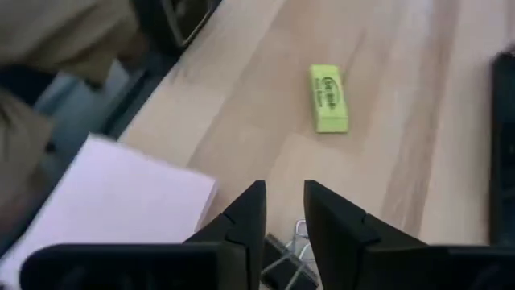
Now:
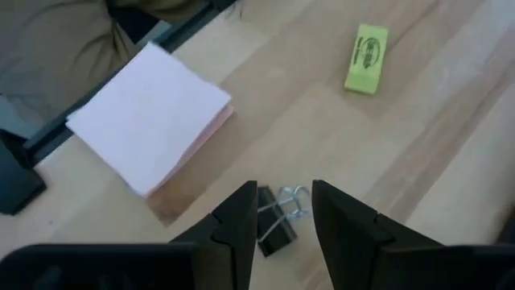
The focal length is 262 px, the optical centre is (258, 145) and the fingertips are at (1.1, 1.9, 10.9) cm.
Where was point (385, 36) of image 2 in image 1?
[337, 73]
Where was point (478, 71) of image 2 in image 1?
[418, 87]
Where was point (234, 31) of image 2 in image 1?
[184, 95]
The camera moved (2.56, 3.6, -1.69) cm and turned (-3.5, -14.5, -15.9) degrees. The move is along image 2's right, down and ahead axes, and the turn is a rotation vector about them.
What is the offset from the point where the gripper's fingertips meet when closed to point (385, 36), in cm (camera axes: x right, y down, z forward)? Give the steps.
Match in image 1: (337, 73)
Lens distortion: small
With the camera's turn undone = (337, 73) rotated by (3.5, 14.5, 15.9) degrees = (441, 83)
Disparity in x = 441 - 385 = 56 px
Pixels from centre = 441 - 258 = 183 px
Depth = (focal length * move right - pixels from centre * move ahead) / disparity = (262 * 2.56 - 183 * (-1.69)) / 56 = (670.72 - (-309.27)) / 56 = 979.99 / 56 = 17.5 cm
Right of the camera: about 8.6 cm
Down from the camera: about -7.4 cm
Offset = (right, down, depth) - fingertips = (8.6, -7.4, 17.5) - (1.1, 1.9, 10.9) = (7.5, -9.3, 6.6) cm
Would the fingertips close on that exact spot? no
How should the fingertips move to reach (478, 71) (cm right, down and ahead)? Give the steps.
Match in image 1: (418, 87)
Lens distortion: small
With the camera's turn undone = (418, 87) rotated by (3.5, 14.5, 15.9) degrees = (547, 123)
Disparity in x = 547 - 478 = 69 px
Pixels from centre = 547 - 258 = 289 px
Depth = (focal length * move right - pixels from centre * move ahead) / disparity = (262 * 2.56 - 289 * (-1.69)) / 69 = (670.72 - (-488.41)) / 69 = 1159.13 / 69 = 16.8 cm
Right of the camera: about 14.3 cm
Down from the camera: about -4.8 cm
Offset = (right, down, depth) - fingertips = (14.3, -4.8, 16.8) - (1.1, 1.9, 10.9) = (13.2, -6.7, 5.9) cm
Would the fingertips close on that exact spot? no
